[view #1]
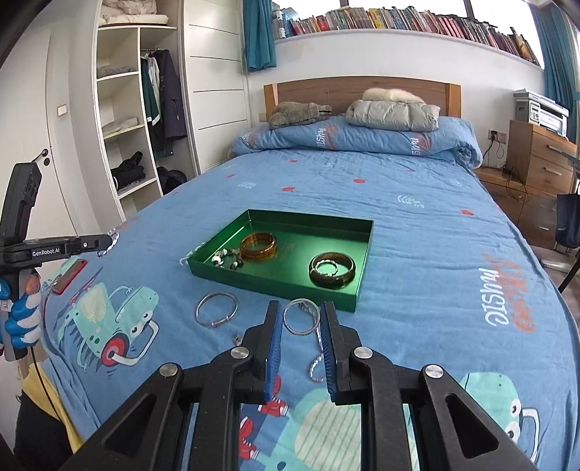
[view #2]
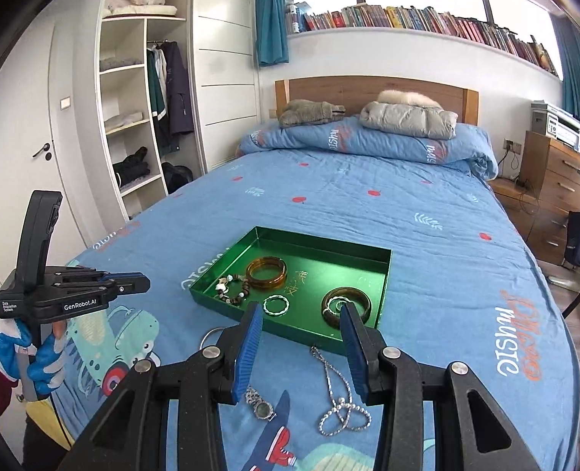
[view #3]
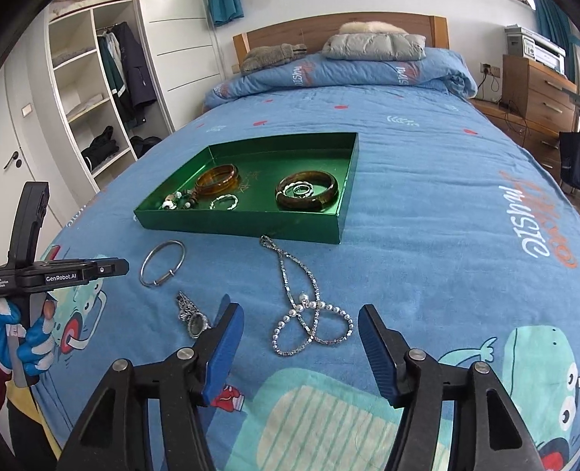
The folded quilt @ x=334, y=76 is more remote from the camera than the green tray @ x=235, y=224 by 74.7cm.
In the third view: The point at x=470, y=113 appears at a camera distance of 56.1cm.
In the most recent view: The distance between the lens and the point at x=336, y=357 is 14.1cm.
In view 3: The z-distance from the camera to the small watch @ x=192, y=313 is 18.7cm.
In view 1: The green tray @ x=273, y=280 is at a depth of 32.9cm.
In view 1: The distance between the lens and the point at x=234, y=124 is 182.8cm.
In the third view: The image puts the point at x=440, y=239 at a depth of 19.3cm.
